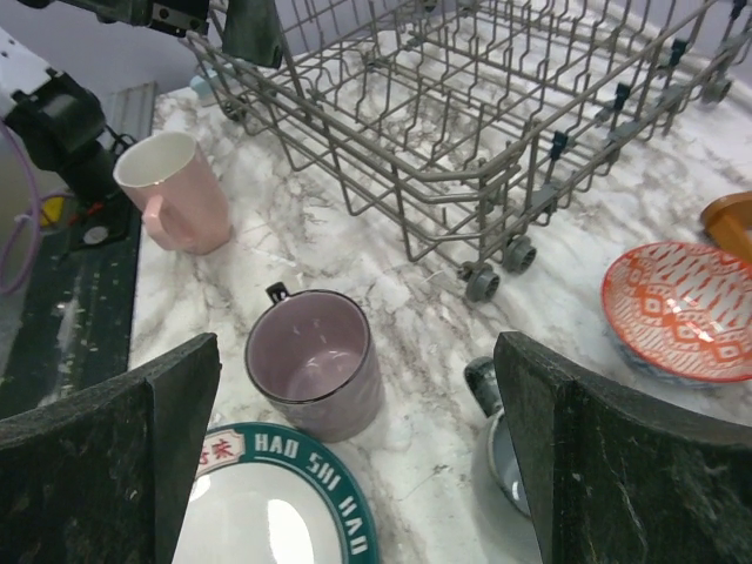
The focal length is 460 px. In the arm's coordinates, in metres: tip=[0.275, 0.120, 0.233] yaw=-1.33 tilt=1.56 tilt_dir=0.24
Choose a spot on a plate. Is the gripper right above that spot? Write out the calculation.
Plate: at (275, 499)
Where the gripper would land: (405, 508)
Error right in the picture: about -0.091 m
Error up in the picture: about 0.007 m
Picture right, in the arm's axes = (cos(yaw), sin(yaw)) = (cos(-1.33), sin(-1.33)) = (0.238, -0.971)
Picture up, in the arm's axes = (-sin(yaw), cos(yaw)) = (0.971, 0.238)
Move = error right * picture right + error up * picture up = -0.091 * (0.238, -0.971) + 0.007 * (0.971, 0.238) = (-0.015, 0.090) m
New position = tip + move = (0.275, 0.120) + (-0.015, 0.090) = (0.260, 0.210) m
Length of the move = sqrt((-0.015)^2 + 0.090^2) = 0.091 m
Lined up (within 0.02 m)? 0.091 >= 0.02, so no
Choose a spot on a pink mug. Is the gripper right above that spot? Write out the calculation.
Pink mug: at (176, 217)
Where the gripper would land: (405, 508)
Error right in the picture: about -0.201 m
Error up in the picture: about 0.249 m
Picture right, in the arm's axes = (cos(yaw), sin(yaw)) = (cos(-1.33), sin(-1.33)) = (0.238, -0.971)
Picture up, in the arm's axes = (-sin(yaw), cos(yaw)) = (0.971, 0.238)
Move = error right * picture right + error up * picture up = -0.201 * (0.238, -0.971) + 0.249 * (0.971, 0.238) = (0.194, 0.254) m
New position = tip + move = (0.275, 0.120) + (0.194, 0.254) = (0.469, 0.374) m
Length of the move = sqrt(0.194^2 + 0.254^2) = 0.320 m
Lined up (within 0.02 m)? 0.320 >= 0.02, so no
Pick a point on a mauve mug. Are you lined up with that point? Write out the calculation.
Mauve mug: at (311, 361)
Where the gripper would land: (405, 508)
Error right in the picture: about -0.072 m
Error up in the picture: about 0.117 m
Picture right, in the arm's axes = (cos(yaw), sin(yaw)) = (cos(-1.33), sin(-1.33)) = (0.238, -0.971)
Picture up, in the arm's axes = (-sin(yaw), cos(yaw)) = (0.971, 0.238)
Move = error right * picture right + error up * picture up = -0.072 * (0.238, -0.971) + 0.117 * (0.971, 0.238) = (0.096, 0.098) m
New position = tip + move = (0.275, 0.120) + (0.096, 0.098) = (0.371, 0.218) m
Length of the move = sqrt(0.096^2 + 0.098^2) = 0.137 m
Lined up (within 0.02 m)? 0.137 >= 0.02, so no
